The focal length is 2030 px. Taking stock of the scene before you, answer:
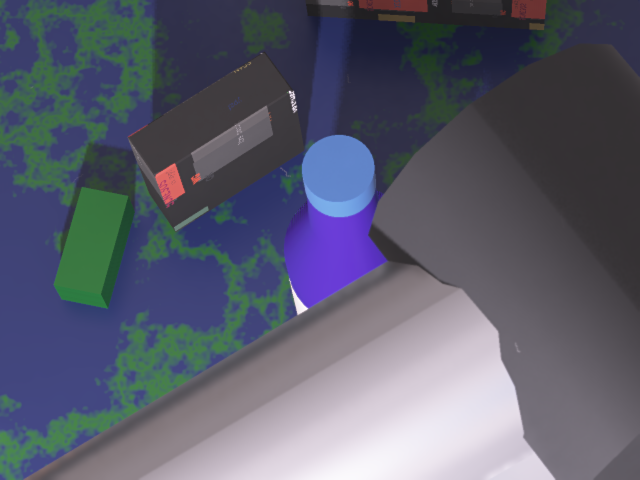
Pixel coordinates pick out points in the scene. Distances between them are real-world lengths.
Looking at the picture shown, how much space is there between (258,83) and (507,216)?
1.518 feet

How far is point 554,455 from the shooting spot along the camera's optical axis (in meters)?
0.580

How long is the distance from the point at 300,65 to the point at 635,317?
576 millimetres

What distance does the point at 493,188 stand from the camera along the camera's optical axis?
1.886 ft

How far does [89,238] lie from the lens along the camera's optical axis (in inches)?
41.65

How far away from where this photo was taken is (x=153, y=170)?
100.9 cm

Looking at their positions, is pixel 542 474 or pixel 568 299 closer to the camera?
pixel 568 299

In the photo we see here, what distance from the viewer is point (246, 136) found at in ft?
3.385

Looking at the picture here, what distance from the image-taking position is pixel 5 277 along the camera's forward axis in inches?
42.45

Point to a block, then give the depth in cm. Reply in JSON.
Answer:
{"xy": [94, 247], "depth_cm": 105.6}

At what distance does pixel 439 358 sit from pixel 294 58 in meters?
0.549

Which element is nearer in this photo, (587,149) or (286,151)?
(587,149)

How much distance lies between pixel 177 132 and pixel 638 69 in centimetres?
25.9

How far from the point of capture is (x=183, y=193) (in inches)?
41.11

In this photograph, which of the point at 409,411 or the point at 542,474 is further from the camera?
the point at 542,474

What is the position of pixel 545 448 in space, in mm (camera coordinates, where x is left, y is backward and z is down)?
(-65, -583, 60)

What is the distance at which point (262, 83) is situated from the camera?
1.022 metres

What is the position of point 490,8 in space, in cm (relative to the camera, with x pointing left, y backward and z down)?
(-9.1, -109.0, -12.4)
